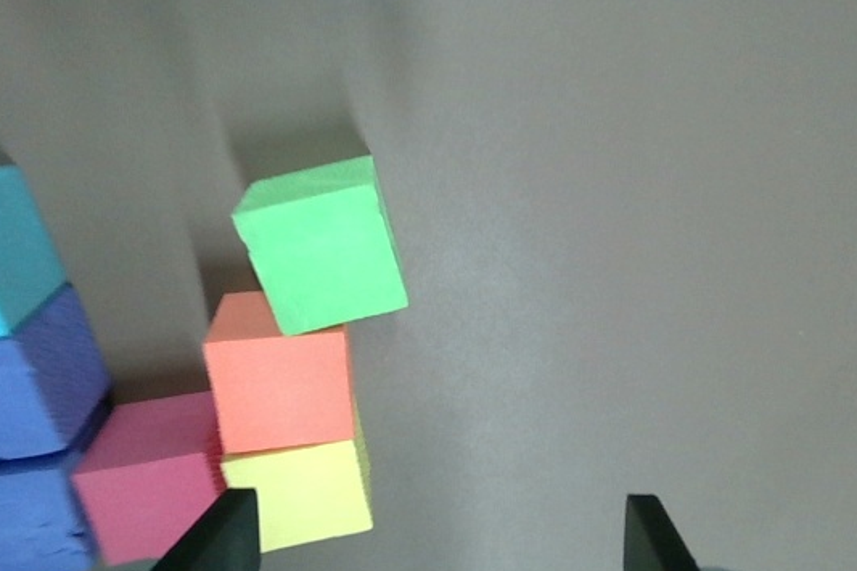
[request] if the hand moves 7 cm straight ahead, does it still fall short of the light blue block at (12, 259)
Answer yes or no.
[reply] Yes
[request] if the hand moves 20 cm straight ahead, does it still fall short of the green block at (314, 230)
Answer yes or no.
[reply] No
[request] if the hand moves 4.5 cm straight ahead, does it still fall short of the purple block at (36, 380)
Answer yes or no.
[reply] Yes
[request] if the hand moves 30 cm straight ahead, does it still fall short of the yellow block at (311, 488)
Answer yes or no.
[reply] No
[request] Looking at this wrist-camera photo, should the end effector go up or down to be pointed right at the purple block at (36, 380)?
[reply] up
[request] Is the purple block at (36, 380) positioned to the left or right of the gripper in this frame?
[reply] left
